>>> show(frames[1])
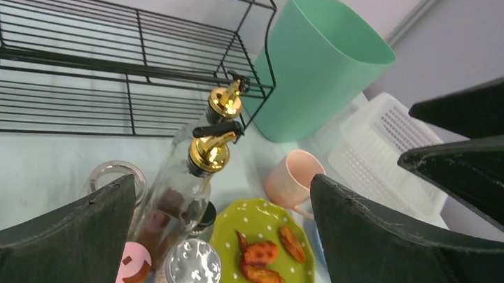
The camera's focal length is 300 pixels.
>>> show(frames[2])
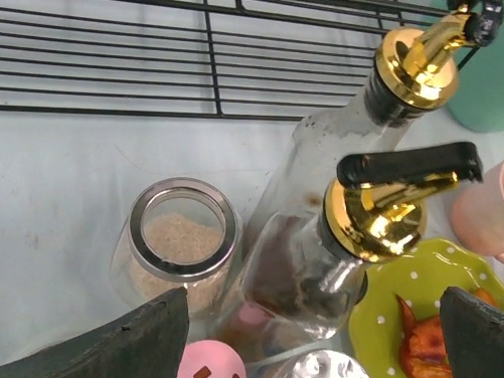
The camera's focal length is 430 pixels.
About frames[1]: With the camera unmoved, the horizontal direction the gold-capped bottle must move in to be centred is right.
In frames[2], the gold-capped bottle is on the right.
